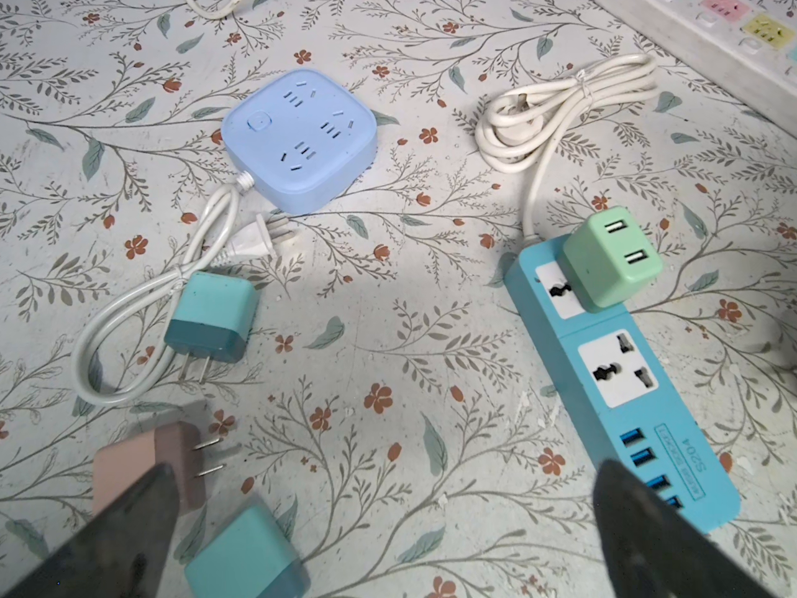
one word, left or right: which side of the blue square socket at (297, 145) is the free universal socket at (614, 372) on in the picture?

right

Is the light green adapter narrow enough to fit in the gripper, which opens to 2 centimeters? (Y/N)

N

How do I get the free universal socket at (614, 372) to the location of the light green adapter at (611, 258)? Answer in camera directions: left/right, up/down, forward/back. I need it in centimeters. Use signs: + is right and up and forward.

[-1.3, 6.1, -2.1]

